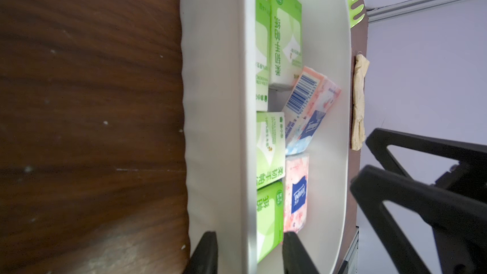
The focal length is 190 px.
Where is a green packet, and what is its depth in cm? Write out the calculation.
Pixel: (268, 216)
Endpoints: (270, 184), (270, 252)
Span in the image = 252 − 184 = 68 px
Real span ≈ 4.9 cm
Distance from the camera = focal length × real span / span in the image = 190 × 4.9 / 68 = 13.7 cm
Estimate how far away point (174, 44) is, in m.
0.117
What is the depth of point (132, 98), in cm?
10.0
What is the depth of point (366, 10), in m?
0.682
